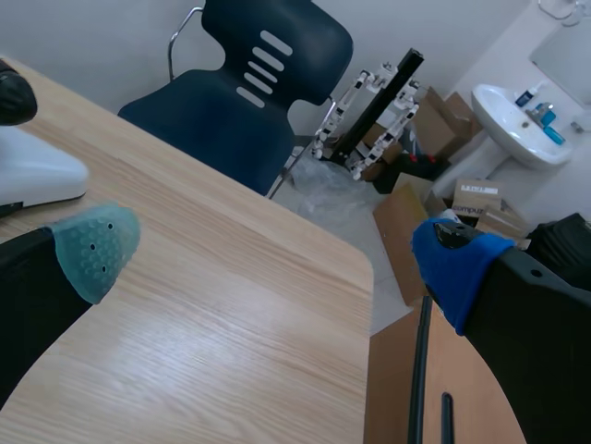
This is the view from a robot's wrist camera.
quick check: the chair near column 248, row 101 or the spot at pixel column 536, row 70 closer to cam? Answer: the chair near column 248, row 101
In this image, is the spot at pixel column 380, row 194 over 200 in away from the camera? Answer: nope
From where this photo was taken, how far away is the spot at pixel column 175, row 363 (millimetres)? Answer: about 366 mm
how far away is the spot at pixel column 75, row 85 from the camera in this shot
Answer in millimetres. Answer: about 1247 mm
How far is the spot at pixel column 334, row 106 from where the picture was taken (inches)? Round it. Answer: about 65 in
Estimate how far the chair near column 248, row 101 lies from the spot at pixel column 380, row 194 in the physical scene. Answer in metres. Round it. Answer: about 1.02 m
